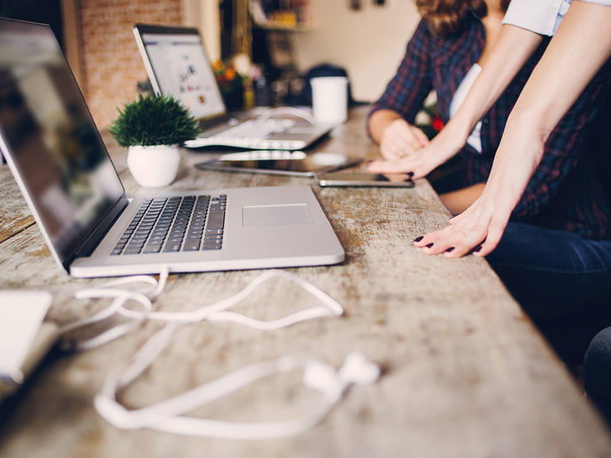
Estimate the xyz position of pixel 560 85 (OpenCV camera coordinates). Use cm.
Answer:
(37, -21, 66)

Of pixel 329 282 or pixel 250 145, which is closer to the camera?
pixel 329 282

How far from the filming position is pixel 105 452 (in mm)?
293

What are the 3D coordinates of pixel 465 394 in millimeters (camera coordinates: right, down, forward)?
(118, 122, 341)

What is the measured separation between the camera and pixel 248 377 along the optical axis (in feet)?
1.17

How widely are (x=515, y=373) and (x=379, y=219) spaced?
15.0 inches

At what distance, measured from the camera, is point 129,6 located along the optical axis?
3478 millimetres

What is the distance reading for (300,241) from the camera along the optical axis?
568mm

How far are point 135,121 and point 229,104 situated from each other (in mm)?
1156

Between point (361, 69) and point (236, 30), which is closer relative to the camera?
point (236, 30)

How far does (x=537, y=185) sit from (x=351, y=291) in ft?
2.05

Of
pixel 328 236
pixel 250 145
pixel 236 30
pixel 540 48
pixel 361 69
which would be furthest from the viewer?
pixel 361 69

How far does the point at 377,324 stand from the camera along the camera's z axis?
0.43 metres

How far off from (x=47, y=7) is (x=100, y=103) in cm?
79

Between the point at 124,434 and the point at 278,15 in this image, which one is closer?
the point at 124,434

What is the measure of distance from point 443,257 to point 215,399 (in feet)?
1.14

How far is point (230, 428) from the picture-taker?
31 cm

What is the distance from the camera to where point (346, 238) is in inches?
25.2

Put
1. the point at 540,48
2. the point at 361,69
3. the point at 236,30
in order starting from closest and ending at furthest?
1. the point at 540,48
2. the point at 236,30
3. the point at 361,69

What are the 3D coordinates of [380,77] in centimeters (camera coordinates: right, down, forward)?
(76, -154, 467)

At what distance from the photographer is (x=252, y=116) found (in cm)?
181

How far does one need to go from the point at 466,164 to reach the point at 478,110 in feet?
0.95

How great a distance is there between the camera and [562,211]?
98 cm
